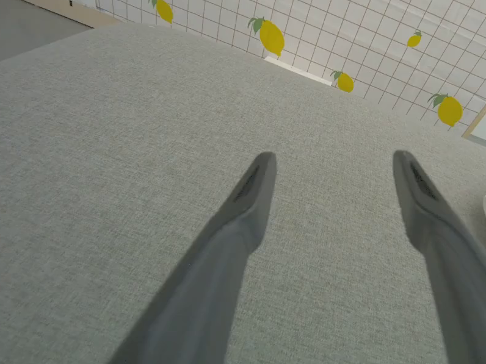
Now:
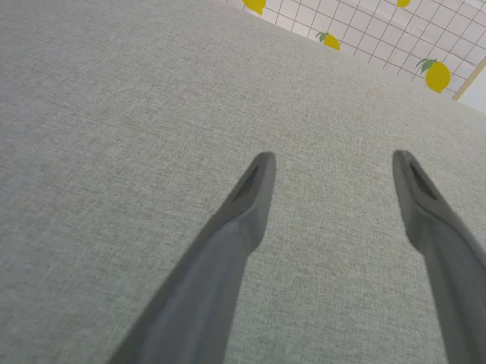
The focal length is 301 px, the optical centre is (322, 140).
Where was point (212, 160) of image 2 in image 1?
hidden
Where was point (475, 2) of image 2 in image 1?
[482, 40]
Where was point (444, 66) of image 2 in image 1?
[455, 100]
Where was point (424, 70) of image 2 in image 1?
[435, 104]
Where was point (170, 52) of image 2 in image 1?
[204, 106]
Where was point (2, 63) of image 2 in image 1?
[66, 121]
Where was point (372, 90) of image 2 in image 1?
[383, 133]
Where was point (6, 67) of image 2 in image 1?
[70, 125]
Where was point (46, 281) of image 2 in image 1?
[108, 313]
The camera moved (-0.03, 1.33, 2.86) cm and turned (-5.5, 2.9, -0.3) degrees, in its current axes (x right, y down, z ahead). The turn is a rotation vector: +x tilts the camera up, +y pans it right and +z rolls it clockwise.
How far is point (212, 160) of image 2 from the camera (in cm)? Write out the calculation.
Same point in image 1: hidden, so can't triangulate
Depth by eye: about 18.8 cm
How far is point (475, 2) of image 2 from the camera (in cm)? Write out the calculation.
Same point in image 1: (482, 40)
Lens distortion: small
Without the rotation = (482, 40) rotated by (5.5, -2.9, 0.3) degrees = (469, 11)
Disparity in y = 11 - 2 = 9 px, too small to triangulate
Depth by eye: about 77.3 cm
